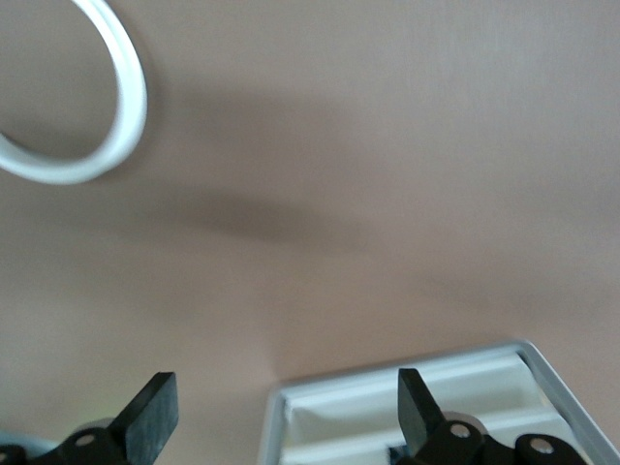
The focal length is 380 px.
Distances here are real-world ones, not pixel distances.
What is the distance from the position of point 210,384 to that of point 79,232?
219mm

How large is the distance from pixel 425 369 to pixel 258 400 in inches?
7.80

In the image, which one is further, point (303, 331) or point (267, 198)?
point (303, 331)

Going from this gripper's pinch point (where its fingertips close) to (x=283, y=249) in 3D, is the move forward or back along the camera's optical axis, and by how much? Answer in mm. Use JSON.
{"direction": "forward", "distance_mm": 192}

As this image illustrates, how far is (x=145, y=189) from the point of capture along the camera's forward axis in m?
0.34

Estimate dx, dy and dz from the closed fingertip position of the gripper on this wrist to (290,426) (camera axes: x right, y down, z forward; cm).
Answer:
(-1.4, 13.6, 22.6)

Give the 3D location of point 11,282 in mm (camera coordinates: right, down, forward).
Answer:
(-313, 47, 386)

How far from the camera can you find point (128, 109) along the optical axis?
0.961ft

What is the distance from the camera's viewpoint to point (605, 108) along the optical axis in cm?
29.2

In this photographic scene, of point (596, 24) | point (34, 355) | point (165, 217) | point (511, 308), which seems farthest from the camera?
point (34, 355)

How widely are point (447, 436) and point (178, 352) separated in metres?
0.37

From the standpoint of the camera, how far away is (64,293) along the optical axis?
0.39 m

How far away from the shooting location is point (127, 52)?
28.1 cm

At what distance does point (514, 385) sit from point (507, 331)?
0.176ft

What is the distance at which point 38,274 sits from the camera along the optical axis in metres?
0.38

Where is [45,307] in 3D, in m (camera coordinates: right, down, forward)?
(-0.287, 0.076, 0.398)

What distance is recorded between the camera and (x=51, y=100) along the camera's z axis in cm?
30.8

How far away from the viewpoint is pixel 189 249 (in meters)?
0.36

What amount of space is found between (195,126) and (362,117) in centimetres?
13.9

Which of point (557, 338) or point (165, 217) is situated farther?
point (557, 338)

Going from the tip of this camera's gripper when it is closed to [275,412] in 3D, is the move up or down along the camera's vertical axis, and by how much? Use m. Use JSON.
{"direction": "down", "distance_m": 0.124}

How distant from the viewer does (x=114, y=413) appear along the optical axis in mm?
464

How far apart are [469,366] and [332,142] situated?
26.2 cm

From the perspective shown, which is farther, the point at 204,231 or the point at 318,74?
the point at 204,231

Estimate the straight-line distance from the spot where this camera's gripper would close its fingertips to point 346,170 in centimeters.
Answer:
20.1

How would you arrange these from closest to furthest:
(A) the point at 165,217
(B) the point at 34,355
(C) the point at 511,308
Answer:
(A) the point at 165,217 → (C) the point at 511,308 → (B) the point at 34,355

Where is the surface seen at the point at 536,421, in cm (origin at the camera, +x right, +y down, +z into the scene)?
(18.6, 15.4, 30.9)
